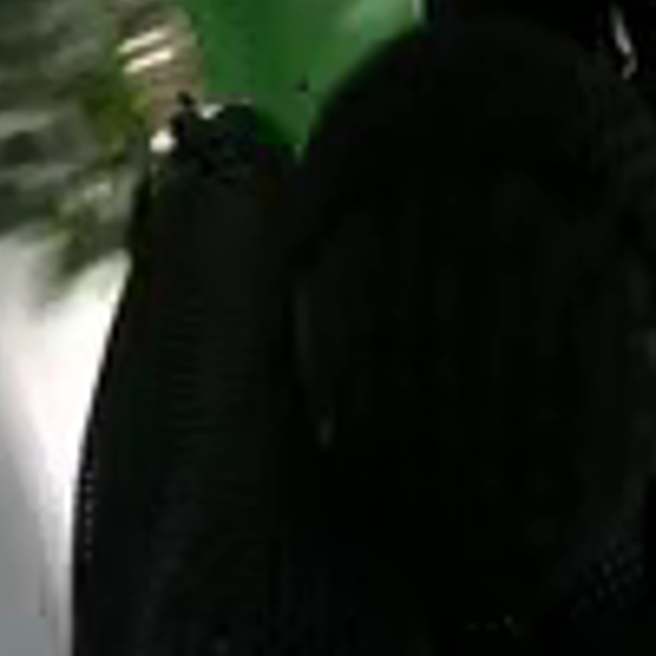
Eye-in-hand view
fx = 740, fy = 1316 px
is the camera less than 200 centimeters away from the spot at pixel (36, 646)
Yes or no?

No

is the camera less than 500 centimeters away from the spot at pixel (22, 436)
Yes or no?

Yes

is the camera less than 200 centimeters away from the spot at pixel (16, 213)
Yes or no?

No

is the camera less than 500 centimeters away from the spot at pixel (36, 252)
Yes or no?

Yes

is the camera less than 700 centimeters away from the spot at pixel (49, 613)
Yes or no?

Yes

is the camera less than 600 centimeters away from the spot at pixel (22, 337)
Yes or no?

Yes

